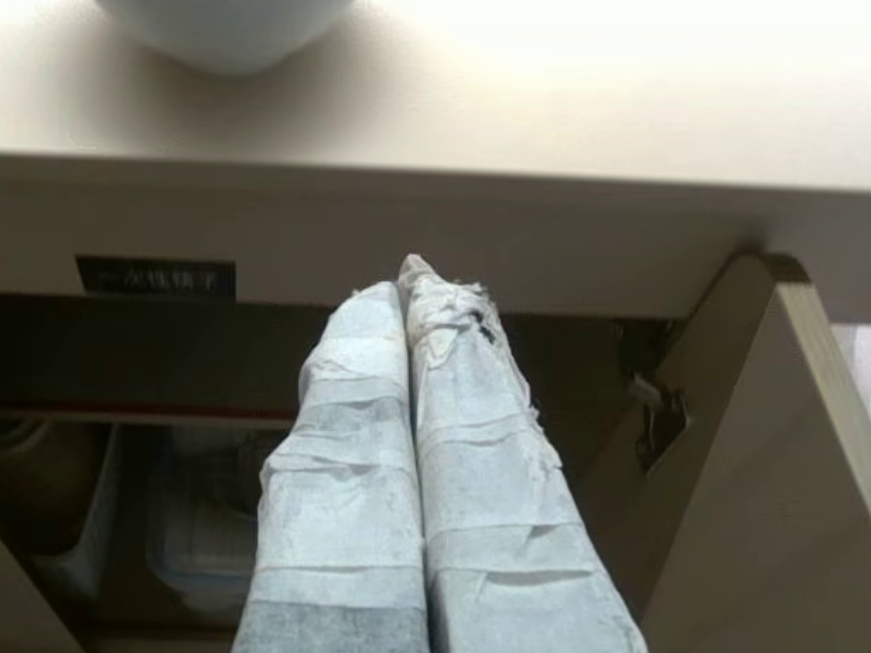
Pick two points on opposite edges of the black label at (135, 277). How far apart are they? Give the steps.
Real span ~ 7.0 cm
Edges: (80, 275), (235, 282)
Span in the image = sqrt((235 - 80)**2 + (282 - 275)**2) = 155 px
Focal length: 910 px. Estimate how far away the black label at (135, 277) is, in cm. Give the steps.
Distance from the camera = focal length * real span / span in the image = 910 * 7.0 / 155 = 41.1 cm
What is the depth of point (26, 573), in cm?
77.3
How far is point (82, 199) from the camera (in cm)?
35.2
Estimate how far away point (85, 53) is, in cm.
33.7
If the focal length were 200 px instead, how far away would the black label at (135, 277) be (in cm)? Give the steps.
Distance from the camera = focal length * real span / span in the image = 200 * 7.0 / 155 = 9.0 cm
